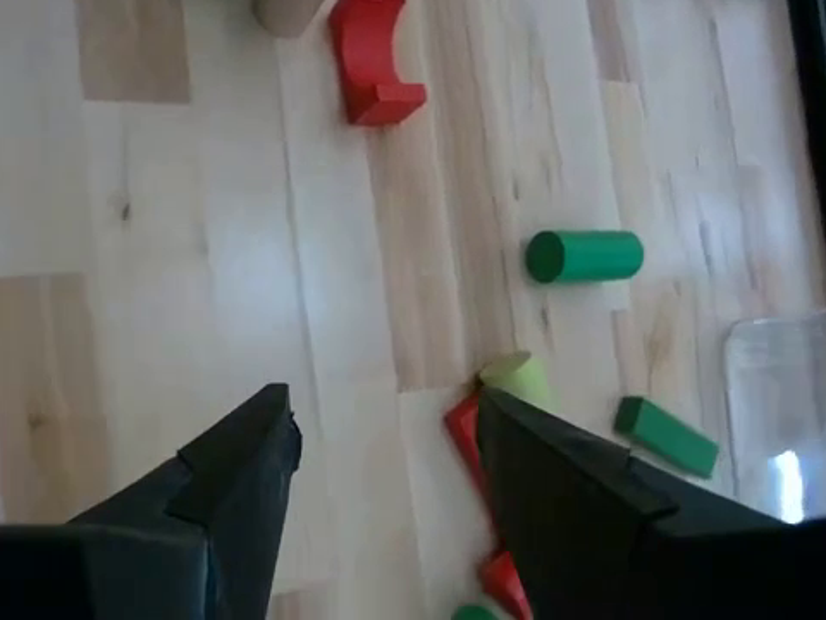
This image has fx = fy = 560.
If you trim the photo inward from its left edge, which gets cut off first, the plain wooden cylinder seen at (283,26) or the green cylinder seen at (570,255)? the plain wooden cylinder
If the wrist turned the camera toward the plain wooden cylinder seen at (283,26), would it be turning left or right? left
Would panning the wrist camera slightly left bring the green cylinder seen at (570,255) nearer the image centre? no
